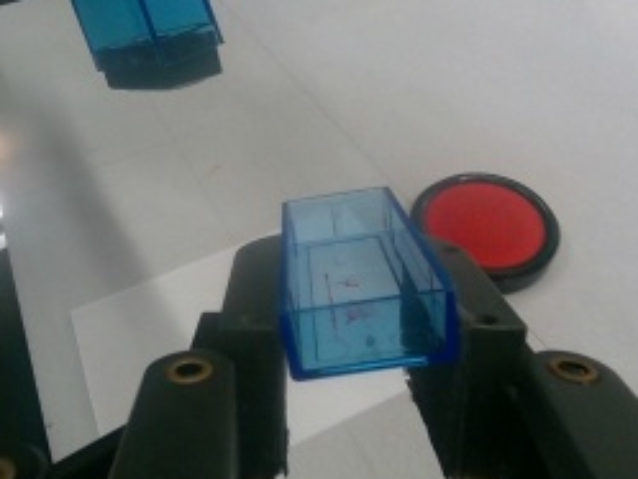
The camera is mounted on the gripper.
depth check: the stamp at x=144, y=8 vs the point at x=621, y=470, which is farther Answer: That's the stamp at x=144, y=8.
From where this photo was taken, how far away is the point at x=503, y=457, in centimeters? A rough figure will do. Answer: Close to 8 centimeters.
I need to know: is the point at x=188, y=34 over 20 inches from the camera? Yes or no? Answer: No
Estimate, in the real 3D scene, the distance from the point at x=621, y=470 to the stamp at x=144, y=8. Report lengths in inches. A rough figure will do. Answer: Approximately 6 inches.
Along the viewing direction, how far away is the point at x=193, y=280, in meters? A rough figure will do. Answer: Roughly 0.27 meters.
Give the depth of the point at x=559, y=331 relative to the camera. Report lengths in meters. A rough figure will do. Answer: 0.24 meters from the camera.
